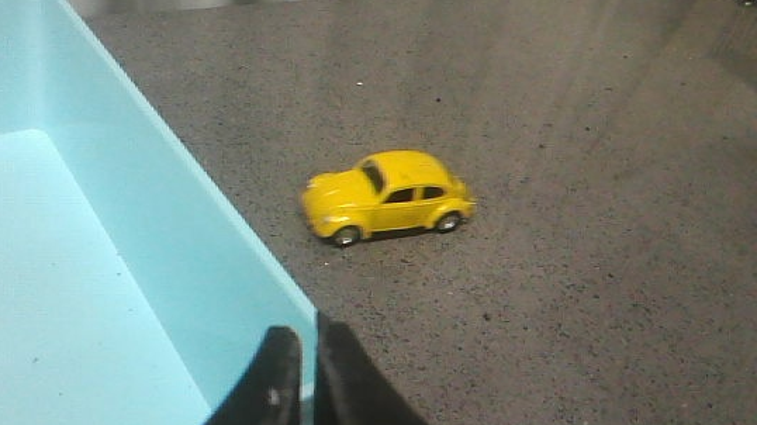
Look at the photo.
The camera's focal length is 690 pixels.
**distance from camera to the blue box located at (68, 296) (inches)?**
Its depth is about 13.1 inches.

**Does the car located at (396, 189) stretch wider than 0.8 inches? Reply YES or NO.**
YES

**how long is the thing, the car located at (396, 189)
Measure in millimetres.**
Around 100 millimetres long.

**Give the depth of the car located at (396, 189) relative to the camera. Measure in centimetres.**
Estimated at 39.5 centimetres.

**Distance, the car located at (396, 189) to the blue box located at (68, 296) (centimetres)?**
roughly 18.4 centimetres

